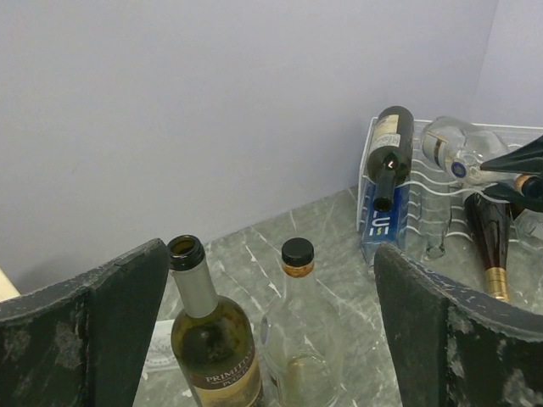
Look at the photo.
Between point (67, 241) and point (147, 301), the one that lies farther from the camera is point (67, 241).
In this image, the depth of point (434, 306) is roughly 0.087 meters.
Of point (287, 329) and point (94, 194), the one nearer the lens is point (287, 329).
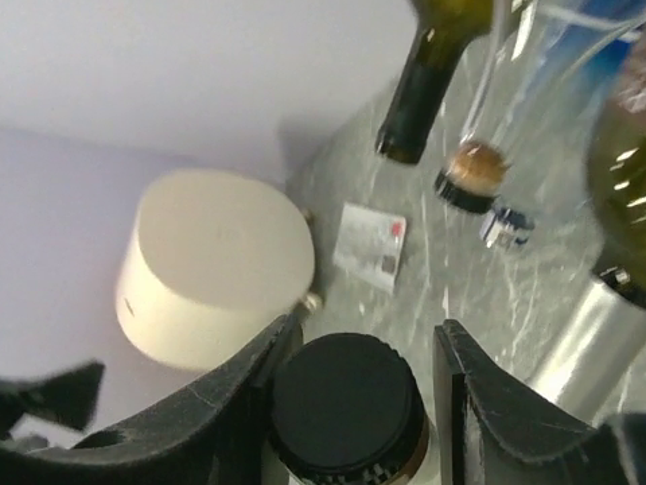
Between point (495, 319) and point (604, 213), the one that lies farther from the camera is point (495, 319).
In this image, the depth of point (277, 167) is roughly 1.013 meters.
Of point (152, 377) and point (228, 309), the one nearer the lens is point (228, 309).
